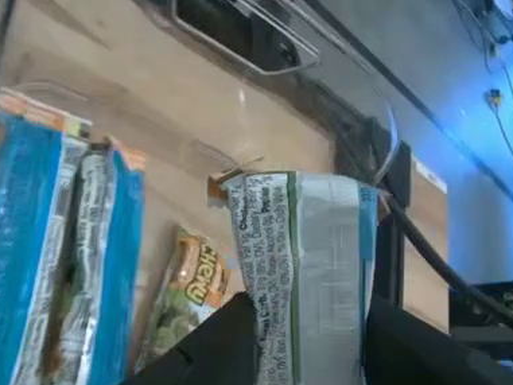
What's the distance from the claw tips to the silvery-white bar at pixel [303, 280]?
0.017 m
